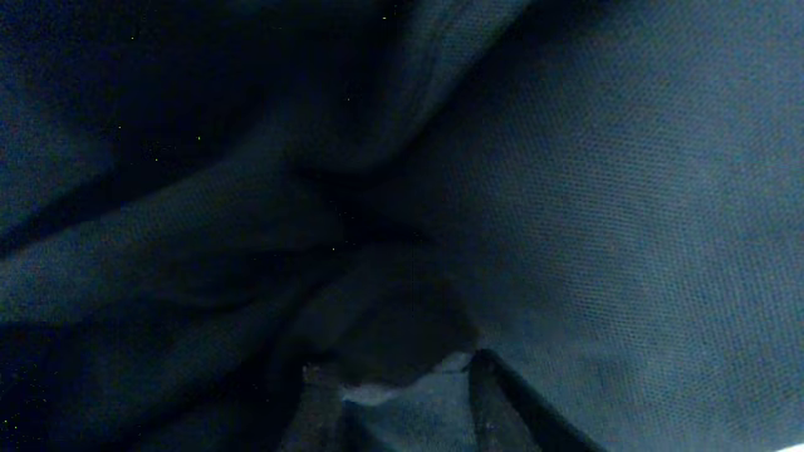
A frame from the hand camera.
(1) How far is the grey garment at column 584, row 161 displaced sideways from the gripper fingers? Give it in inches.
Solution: right 1.4 in
